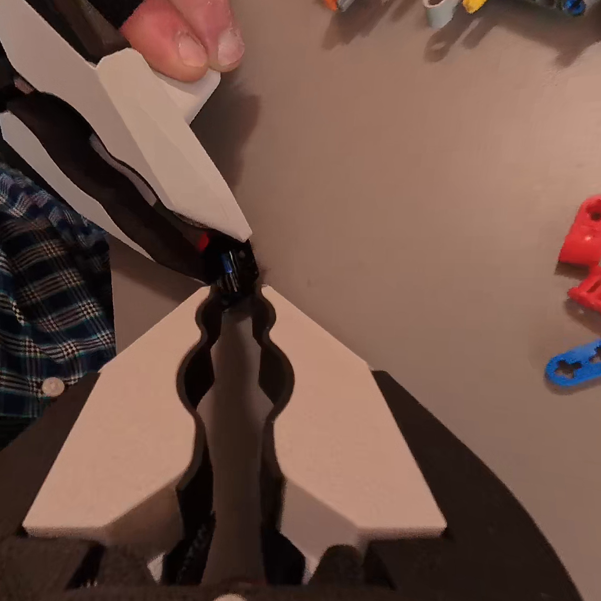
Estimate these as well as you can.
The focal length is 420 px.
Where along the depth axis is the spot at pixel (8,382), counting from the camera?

The depth is 168 millimeters.

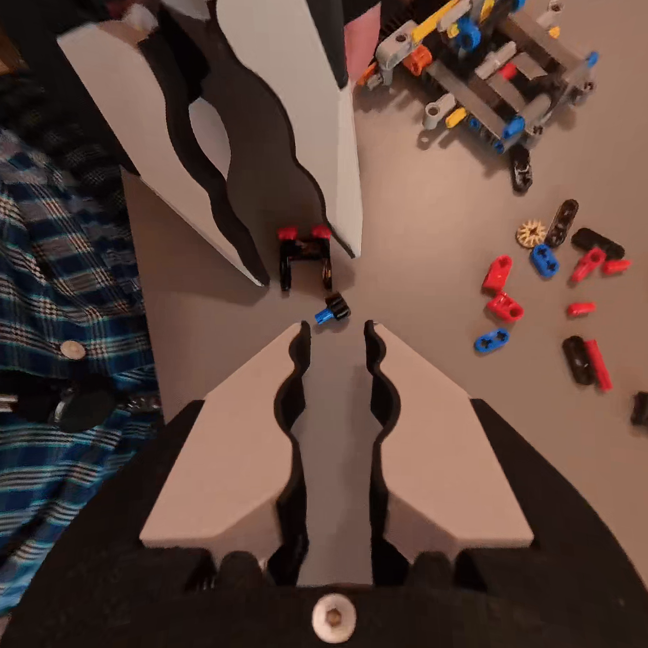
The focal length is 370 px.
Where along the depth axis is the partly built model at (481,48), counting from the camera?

The depth is 188 millimeters.

